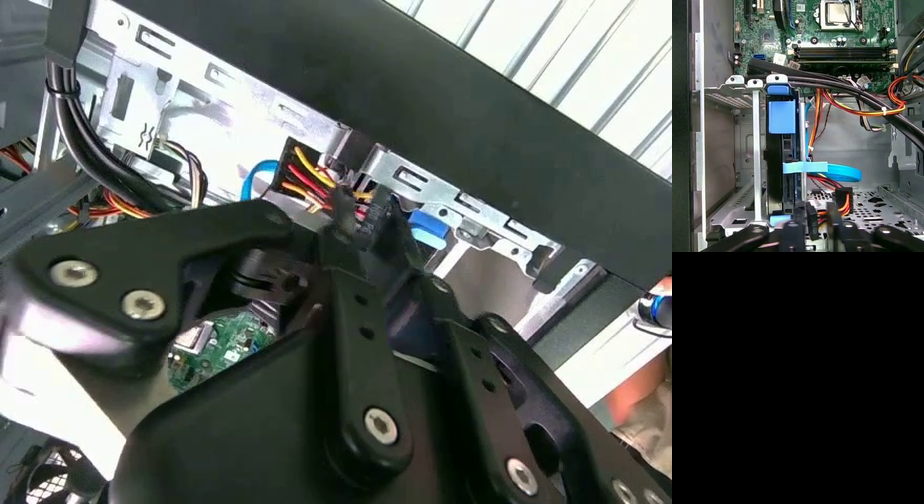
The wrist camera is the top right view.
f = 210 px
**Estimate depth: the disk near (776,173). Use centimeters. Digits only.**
17.1

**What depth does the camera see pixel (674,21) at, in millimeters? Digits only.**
154

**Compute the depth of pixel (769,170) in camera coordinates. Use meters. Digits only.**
0.171

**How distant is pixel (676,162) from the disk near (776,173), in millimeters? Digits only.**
74

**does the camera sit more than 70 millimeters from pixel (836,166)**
Yes.

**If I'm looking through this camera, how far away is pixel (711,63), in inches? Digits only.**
8.9

